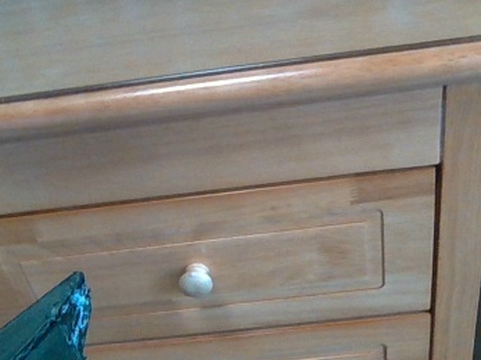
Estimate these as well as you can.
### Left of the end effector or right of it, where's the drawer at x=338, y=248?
right

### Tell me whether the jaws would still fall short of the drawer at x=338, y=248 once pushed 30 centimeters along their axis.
No

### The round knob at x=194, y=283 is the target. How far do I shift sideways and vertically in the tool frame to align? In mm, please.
left by 57 / down by 216

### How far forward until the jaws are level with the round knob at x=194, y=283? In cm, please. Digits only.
23.7

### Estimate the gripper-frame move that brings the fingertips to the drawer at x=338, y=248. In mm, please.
right by 52 / down by 196 / forward by 253

